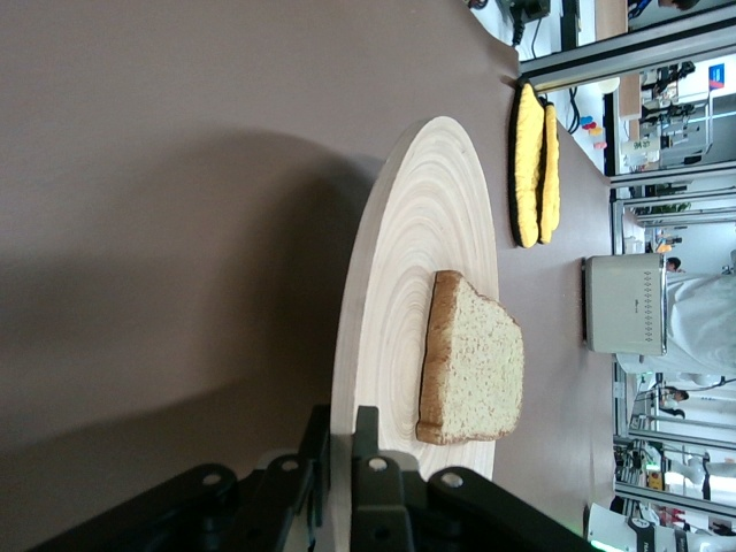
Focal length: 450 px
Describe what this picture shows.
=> A slice of bread lies on a round wooden board gripped at its edge by black gripper fingers, with a yellow and black padded item and a light-coloured toaster farther along the table and a busy workspace behind, all seen sideways.
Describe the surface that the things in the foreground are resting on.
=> They are on a plain, smooth, brownish-grey tabletop.
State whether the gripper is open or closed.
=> Partly closed, around the board's edge
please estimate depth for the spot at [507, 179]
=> 60.8 centimeters
